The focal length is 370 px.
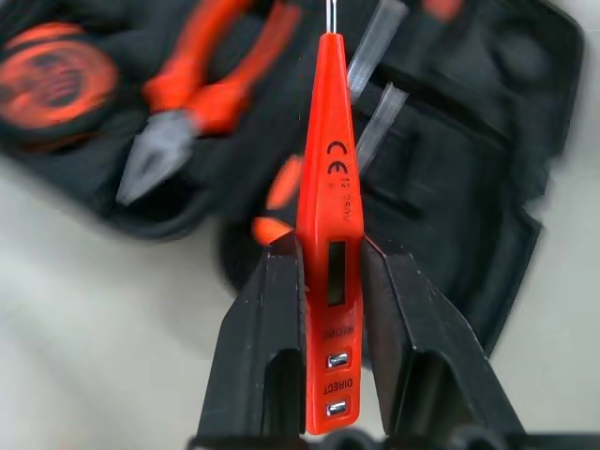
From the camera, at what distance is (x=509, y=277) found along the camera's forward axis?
18.0 centimetres

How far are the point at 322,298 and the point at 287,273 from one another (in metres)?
0.02

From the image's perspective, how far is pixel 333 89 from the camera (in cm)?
9.5

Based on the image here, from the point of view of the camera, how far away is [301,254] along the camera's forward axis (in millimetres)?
85

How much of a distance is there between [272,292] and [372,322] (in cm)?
2.6

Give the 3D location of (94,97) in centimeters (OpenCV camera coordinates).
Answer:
(-9.7, -6.1, 17.4)

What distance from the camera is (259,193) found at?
173 mm

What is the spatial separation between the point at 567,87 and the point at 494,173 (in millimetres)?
72

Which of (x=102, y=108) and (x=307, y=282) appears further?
(x=102, y=108)

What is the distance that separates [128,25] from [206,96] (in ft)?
0.19

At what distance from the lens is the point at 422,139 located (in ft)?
0.64

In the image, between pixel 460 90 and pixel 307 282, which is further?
pixel 460 90

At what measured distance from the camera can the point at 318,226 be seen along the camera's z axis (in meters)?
0.09

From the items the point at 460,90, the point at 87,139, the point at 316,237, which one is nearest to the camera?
the point at 316,237

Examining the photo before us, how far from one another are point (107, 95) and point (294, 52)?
0.10 meters

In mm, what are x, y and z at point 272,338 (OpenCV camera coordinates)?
(-4, 18, 60)

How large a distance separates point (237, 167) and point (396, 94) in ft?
0.32

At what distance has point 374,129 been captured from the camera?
193mm

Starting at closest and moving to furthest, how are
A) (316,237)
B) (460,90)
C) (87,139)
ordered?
(316,237)
(87,139)
(460,90)

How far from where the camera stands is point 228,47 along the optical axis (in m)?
0.20

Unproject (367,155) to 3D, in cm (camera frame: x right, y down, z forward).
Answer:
(3.5, -3.7, 19.1)

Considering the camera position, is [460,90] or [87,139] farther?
[460,90]

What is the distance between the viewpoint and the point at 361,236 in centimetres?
9.4
